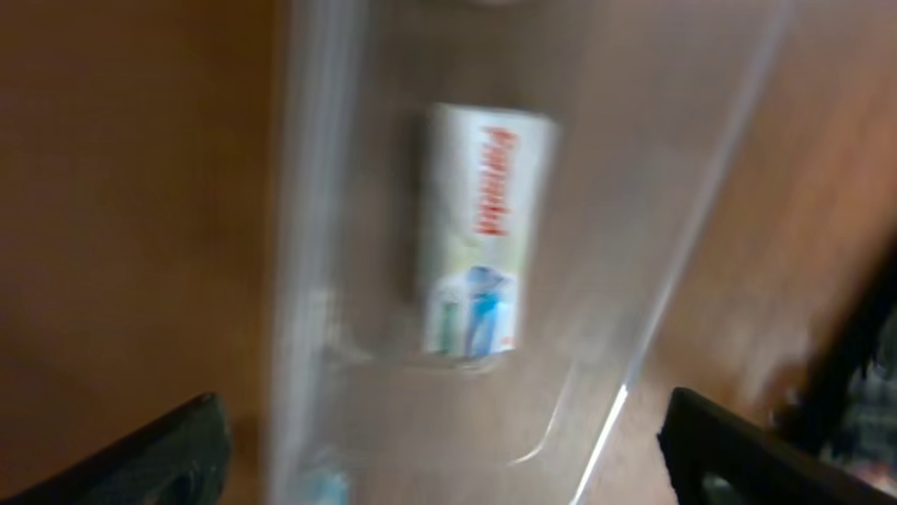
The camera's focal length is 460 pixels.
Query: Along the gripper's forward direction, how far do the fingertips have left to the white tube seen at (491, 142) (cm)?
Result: About 13.6cm along the axis.
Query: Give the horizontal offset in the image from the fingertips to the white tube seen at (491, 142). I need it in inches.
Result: My estimate is 0.8in right.
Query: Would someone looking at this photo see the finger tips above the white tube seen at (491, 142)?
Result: No.
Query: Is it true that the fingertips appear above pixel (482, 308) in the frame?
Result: No.
